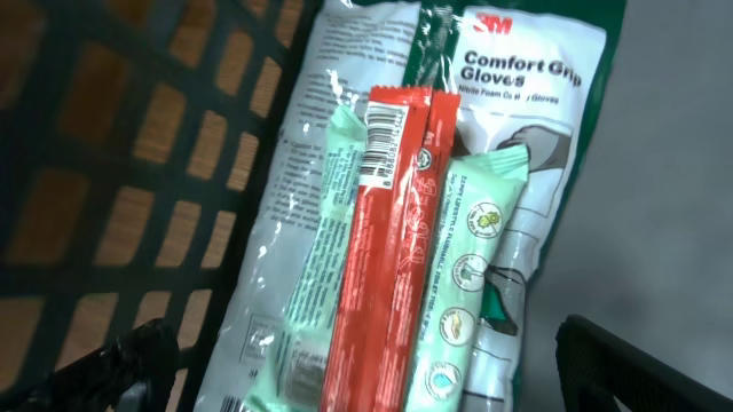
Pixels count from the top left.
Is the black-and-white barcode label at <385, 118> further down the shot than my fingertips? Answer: No.
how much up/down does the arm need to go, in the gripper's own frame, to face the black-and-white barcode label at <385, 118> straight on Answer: Up 1.7 in.
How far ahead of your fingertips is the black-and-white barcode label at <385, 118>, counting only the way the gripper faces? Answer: 2.5 in.
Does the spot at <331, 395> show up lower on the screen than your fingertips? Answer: Yes.
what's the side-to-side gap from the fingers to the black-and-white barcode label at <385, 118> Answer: Right 0.3 in.
